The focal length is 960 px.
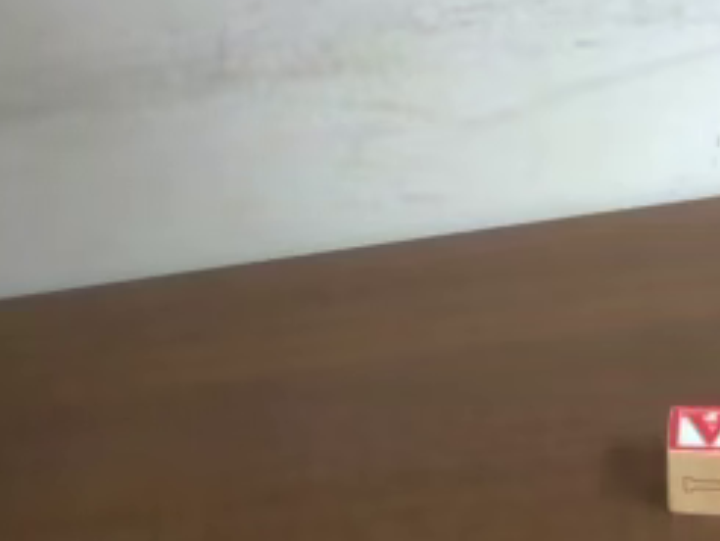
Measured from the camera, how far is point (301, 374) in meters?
0.51

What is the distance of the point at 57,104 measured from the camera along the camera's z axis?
0.64m

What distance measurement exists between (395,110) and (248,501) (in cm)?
29.3

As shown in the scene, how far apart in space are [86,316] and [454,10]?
30.3cm

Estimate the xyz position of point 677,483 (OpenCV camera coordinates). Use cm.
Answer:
(12.0, 8.0, 34.9)

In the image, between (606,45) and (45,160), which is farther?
(45,160)

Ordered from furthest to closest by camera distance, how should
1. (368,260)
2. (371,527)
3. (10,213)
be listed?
(10,213) > (368,260) > (371,527)

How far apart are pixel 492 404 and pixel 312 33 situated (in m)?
0.27

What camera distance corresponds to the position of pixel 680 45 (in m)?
0.58

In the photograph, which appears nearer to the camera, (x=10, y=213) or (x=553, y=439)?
(x=553, y=439)

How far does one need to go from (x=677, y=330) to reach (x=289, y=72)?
0.29m

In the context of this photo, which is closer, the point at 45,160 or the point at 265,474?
the point at 265,474

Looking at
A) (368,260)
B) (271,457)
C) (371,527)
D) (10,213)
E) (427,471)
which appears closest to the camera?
(371,527)

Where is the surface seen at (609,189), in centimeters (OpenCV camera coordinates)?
(16.4, -5.2, 62.5)

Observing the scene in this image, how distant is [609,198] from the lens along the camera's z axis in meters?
0.63

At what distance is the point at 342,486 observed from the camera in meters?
0.41

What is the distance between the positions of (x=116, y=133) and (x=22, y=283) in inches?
5.48

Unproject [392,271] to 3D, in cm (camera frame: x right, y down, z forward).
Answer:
(2.1, 0.2, 60.2)

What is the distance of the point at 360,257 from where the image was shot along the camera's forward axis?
63.7cm

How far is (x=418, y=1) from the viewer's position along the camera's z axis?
587mm

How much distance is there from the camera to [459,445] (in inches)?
16.66

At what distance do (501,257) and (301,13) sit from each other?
0.19 metres

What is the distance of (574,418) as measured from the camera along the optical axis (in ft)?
1.39
